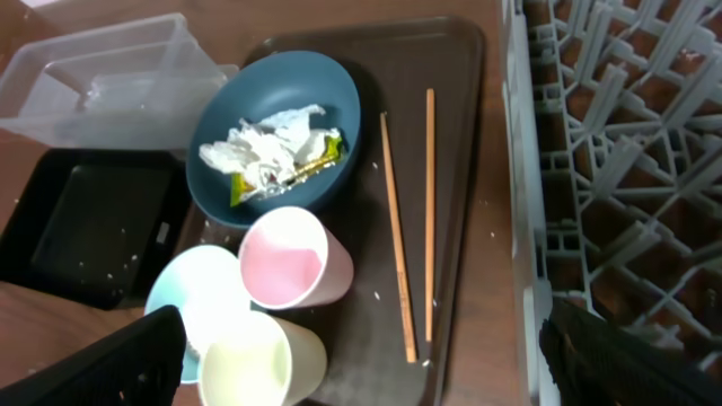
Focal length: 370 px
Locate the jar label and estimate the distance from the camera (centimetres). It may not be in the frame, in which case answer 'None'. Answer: None
